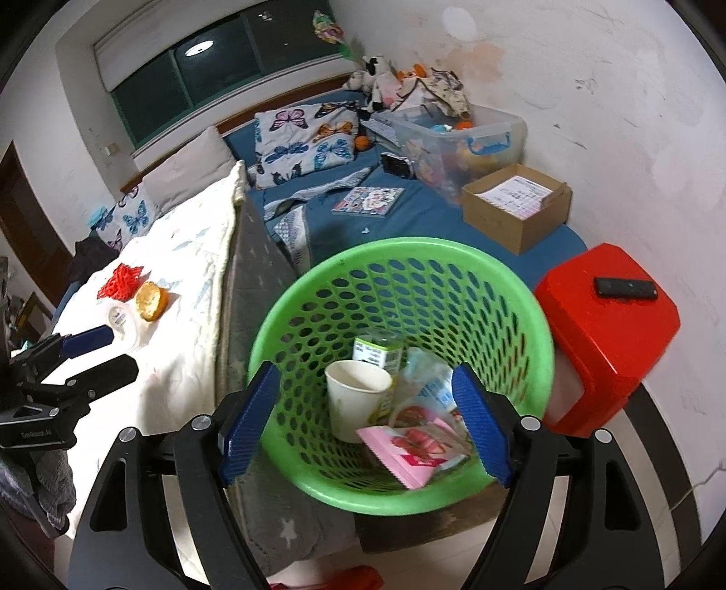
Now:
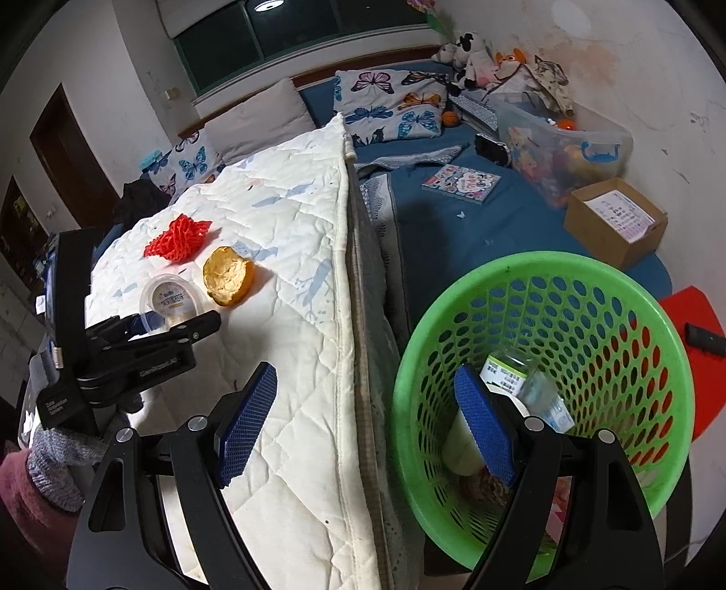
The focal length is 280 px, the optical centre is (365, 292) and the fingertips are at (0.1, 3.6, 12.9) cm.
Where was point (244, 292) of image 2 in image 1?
[161, 310]
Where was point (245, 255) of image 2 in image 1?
[164, 287]
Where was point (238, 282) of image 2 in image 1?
[156, 304]
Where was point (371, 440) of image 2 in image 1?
[224, 385]
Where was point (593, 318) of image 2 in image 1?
[442, 288]
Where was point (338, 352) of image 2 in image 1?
[208, 335]
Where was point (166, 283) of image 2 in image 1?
[115, 307]
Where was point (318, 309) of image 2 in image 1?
[200, 311]
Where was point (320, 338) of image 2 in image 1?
[199, 328]
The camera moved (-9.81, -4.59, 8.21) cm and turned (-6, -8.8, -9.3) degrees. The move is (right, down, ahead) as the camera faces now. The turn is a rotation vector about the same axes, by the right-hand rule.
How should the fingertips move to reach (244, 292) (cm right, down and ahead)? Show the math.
Match in image 1: (161, 310)
Lens distortion: too large to triangulate
Depth by eye: about 22.7 cm
Right of the camera: about -10.4 cm
Down from the camera: about 0.0 cm
Offset = (right, down, depth) - fingertips = (-10.4, 0.0, 22.7) - (0.1, 3.6, 12.9) = (-10.5, -3.6, 9.8) cm
If I closed now, would that point be between the fingertips? no
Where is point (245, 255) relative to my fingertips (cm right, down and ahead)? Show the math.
Match in image 1: (164, 287)
Lens distortion: too large to triangulate
Depth by eye: about 27.9 cm
Right of the camera: about -12.9 cm
Down from the camera: about -4.0 cm
Offset = (right, down, depth) - fingertips = (-12.9, -4.0, 27.9) - (0.1, 3.6, 12.9) = (-13.0, -7.6, 15.0) cm
If I closed now, would that point be between the fingertips? no
